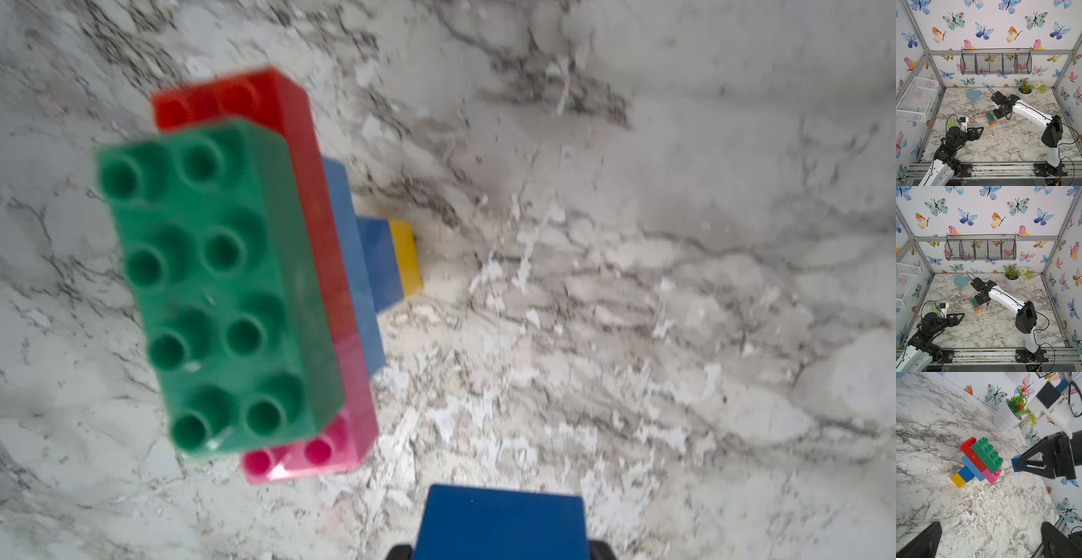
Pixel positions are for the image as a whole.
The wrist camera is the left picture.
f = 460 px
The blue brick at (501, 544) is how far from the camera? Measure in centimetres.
8.0cm

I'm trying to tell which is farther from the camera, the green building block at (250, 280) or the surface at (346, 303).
the surface at (346, 303)

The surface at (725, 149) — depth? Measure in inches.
8.1in

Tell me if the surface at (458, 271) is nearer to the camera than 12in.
yes

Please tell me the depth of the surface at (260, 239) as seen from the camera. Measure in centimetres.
9.7cm

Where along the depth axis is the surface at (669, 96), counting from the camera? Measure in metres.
0.208m

